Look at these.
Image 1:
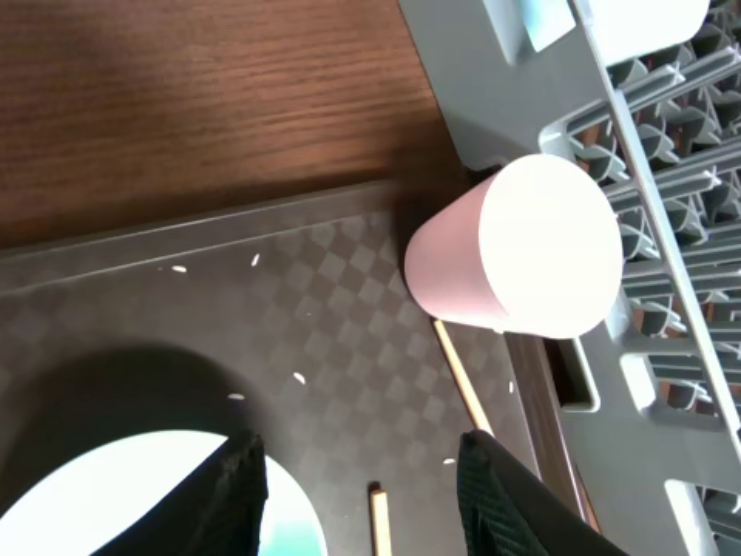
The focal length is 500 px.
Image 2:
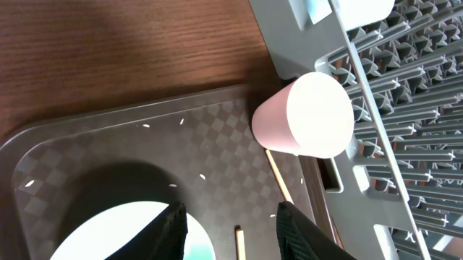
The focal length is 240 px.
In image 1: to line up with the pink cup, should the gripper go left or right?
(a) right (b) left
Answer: a
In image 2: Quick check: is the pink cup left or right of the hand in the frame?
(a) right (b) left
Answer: a
